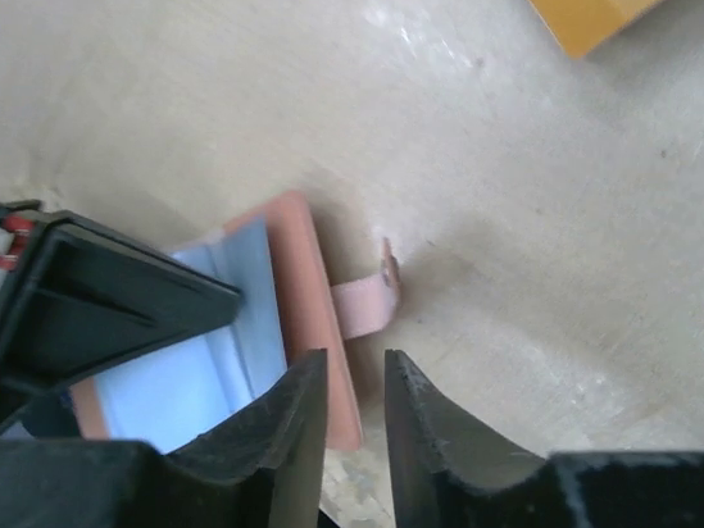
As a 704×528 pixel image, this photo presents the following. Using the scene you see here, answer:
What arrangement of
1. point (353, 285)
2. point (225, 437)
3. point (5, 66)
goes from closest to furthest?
point (225, 437) → point (353, 285) → point (5, 66)

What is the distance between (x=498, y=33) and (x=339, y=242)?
100 millimetres

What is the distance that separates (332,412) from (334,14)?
156 mm

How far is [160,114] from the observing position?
27.7 cm

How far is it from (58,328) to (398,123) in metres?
0.154

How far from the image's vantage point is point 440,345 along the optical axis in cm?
21.9

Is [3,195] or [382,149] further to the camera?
[3,195]

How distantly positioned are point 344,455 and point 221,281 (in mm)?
96

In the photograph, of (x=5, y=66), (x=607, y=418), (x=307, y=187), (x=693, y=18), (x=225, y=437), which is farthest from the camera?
(x=5, y=66)

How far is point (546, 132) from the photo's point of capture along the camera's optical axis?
18.9 cm

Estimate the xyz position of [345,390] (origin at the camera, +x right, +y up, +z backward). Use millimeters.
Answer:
(-2, -47, -207)

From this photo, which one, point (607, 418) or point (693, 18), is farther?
point (607, 418)

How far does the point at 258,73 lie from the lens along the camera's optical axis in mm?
245

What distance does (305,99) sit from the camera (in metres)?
0.234

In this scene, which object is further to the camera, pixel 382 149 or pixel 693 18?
pixel 382 149

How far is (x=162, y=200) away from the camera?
285mm

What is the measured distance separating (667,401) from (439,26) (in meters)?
0.152

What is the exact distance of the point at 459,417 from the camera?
0.316ft

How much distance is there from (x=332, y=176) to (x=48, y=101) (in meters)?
0.196

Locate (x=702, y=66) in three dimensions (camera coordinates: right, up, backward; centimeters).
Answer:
(10.5, 5.9, -16.4)

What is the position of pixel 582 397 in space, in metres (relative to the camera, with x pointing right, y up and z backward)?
(0.082, -0.047, -0.195)

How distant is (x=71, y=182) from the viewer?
1.050 feet

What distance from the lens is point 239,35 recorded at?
247 mm
